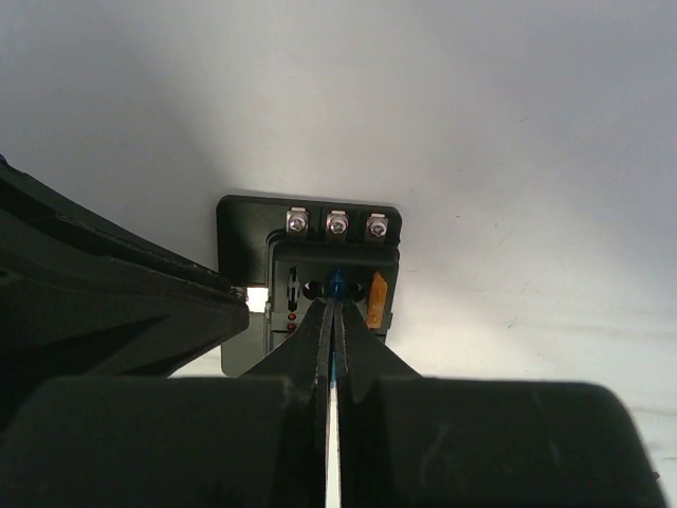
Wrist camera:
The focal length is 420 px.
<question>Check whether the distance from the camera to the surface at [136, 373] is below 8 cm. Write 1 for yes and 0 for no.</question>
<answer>0</answer>
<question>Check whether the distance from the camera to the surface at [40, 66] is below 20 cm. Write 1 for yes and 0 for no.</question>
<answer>1</answer>
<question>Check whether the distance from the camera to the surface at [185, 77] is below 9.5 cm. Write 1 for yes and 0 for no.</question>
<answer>0</answer>
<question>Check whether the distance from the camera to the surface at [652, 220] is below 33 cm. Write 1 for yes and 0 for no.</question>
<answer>1</answer>
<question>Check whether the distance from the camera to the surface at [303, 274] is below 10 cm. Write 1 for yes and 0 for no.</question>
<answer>0</answer>
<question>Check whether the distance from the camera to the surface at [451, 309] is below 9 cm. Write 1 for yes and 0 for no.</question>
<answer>0</answer>
